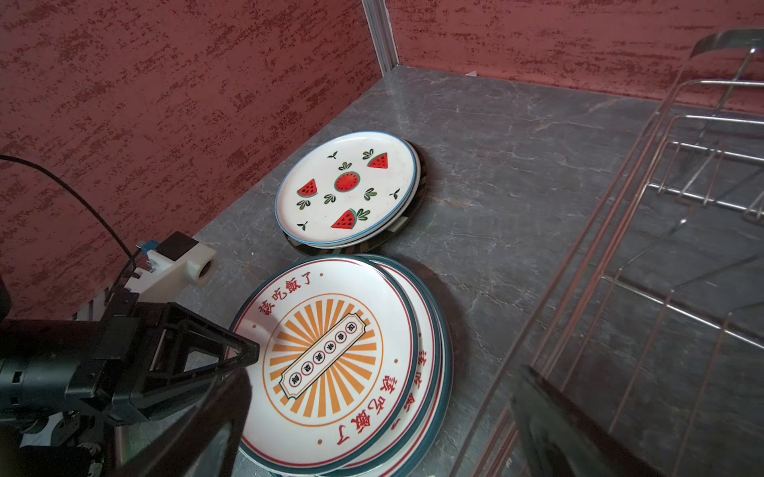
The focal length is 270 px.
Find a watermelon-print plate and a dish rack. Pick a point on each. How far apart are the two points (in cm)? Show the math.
Watermelon-print plate: pixel (346, 187), depth ≈ 38.8 cm
Dish rack: pixel (640, 333), depth ≈ 21.4 cm
Gap in the image plane ≈ 29.0 cm
Depth gap = 38.8 - 21.4 = 17.4 cm
Distance = √(gap in the image plane² + depth gap²) = √(29.0² + 17.4²) = 33.8 cm
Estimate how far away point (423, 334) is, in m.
0.244
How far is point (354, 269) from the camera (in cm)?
29.8
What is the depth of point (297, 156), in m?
0.544
